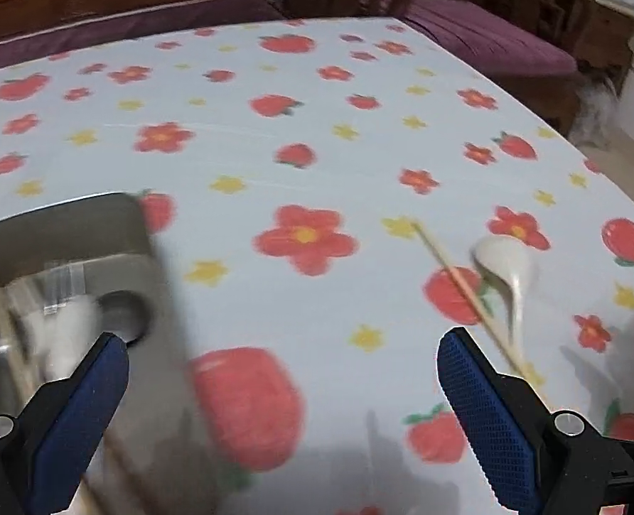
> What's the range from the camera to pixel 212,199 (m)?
0.336 m
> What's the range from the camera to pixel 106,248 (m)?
0.276 m
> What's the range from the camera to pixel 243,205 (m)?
0.334 m
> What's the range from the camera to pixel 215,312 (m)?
0.267 m
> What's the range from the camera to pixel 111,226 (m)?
0.264 m
